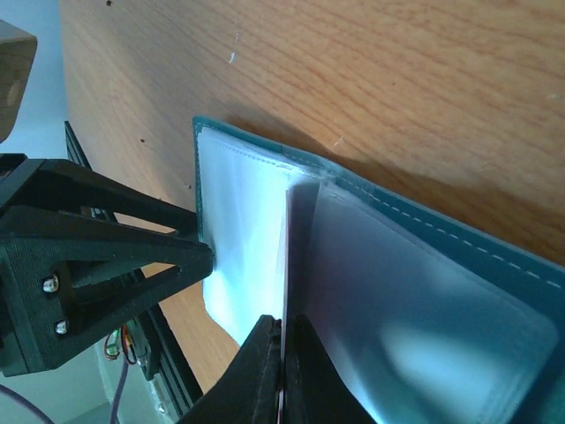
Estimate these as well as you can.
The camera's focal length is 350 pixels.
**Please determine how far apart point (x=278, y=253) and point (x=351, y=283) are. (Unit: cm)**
Estimated: 3.3 cm.

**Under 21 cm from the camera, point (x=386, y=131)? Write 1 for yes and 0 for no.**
1

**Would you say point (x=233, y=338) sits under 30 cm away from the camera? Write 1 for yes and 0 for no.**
1

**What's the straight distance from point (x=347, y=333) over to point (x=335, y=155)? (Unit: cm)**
Best guess: 5.6 cm.

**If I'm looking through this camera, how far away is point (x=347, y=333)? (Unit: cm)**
It's about 10.8 cm away.

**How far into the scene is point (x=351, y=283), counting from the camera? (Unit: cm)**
10.4 cm from the camera.

